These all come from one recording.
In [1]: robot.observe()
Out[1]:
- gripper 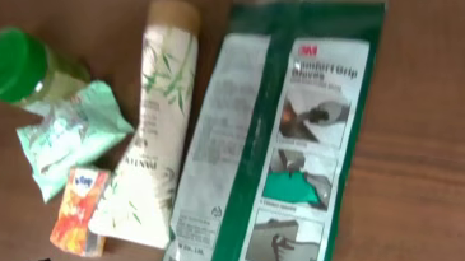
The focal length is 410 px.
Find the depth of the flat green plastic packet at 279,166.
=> The depth is 12.4 inches.
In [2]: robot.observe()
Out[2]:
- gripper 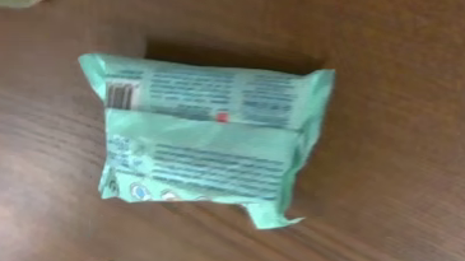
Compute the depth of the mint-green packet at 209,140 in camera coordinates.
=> Approximately 6.9 inches.
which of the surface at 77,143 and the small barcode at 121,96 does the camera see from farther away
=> The surface at 77,143, by depth.
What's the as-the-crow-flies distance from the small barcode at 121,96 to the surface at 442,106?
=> It comes to 5.6 inches.
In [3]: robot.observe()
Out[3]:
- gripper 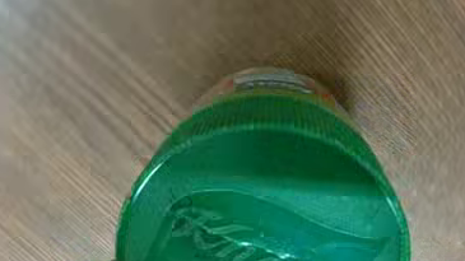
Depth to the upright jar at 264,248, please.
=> I'd say 3.5 inches.
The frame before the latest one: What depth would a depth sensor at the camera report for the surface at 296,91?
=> The camera is 6.6 inches from the surface at 296,91.
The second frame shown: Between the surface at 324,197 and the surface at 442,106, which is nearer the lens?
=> The surface at 442,106.
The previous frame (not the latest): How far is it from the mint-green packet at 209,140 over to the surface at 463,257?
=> Around 5.0 inches, point to point.
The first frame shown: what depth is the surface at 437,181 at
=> The surface at 437,181 sits about 10.9 inches away.
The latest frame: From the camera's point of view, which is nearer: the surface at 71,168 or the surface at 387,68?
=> The surface at 387,68 is closest.
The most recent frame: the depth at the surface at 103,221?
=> 7.4 inches.
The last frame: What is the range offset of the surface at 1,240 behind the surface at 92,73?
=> The surface at 1,240 is 1.1 inches farther back.
